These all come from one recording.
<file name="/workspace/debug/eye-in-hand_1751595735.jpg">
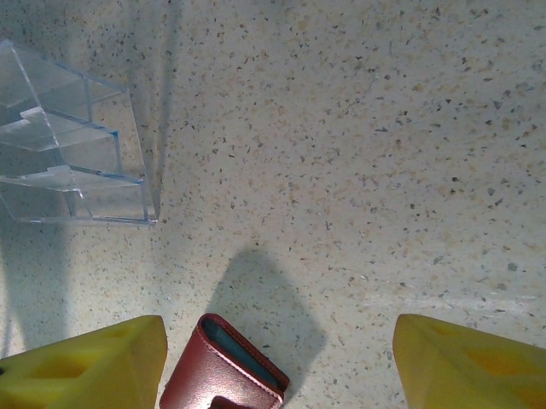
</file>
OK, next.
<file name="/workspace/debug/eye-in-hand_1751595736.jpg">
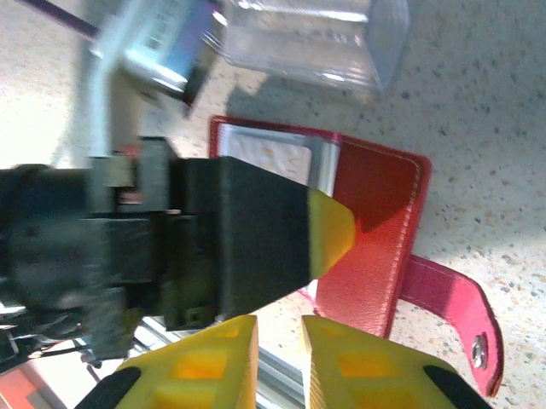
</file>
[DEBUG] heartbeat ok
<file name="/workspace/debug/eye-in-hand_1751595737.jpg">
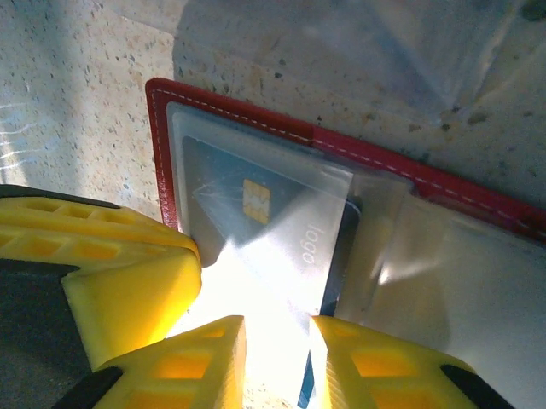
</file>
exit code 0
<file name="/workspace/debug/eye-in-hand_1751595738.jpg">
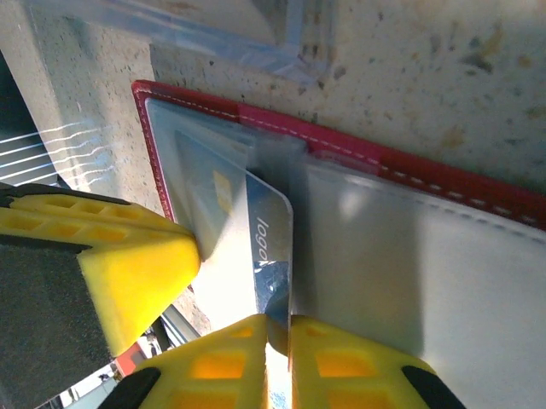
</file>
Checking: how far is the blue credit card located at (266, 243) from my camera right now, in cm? 8.3
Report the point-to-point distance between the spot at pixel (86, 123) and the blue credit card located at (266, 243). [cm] 20.7
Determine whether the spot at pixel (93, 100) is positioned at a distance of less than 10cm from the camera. Nope
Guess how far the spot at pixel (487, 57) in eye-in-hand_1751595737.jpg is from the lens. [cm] 5.1
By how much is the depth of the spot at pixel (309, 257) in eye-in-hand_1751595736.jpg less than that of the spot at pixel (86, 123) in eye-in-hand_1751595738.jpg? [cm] 10.6
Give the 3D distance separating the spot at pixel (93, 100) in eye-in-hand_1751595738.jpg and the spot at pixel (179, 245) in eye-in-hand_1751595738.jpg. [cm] 13.2
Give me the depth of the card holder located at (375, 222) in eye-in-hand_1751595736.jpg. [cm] 15.7
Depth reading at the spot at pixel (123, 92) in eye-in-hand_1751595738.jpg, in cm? 14.7
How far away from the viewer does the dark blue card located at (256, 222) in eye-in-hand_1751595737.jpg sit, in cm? 8.7
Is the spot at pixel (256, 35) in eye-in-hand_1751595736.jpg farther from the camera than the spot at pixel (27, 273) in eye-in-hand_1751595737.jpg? Yep
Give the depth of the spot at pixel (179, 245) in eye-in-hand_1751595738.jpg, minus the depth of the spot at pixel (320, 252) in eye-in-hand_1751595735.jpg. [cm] -7.2
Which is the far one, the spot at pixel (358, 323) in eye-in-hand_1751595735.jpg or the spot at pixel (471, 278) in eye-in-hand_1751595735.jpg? spot at pixel (358, 323) in eye-in-hand_1751595735.jpg
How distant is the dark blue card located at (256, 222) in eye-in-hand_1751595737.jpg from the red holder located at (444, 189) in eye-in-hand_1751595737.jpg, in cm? 4.5
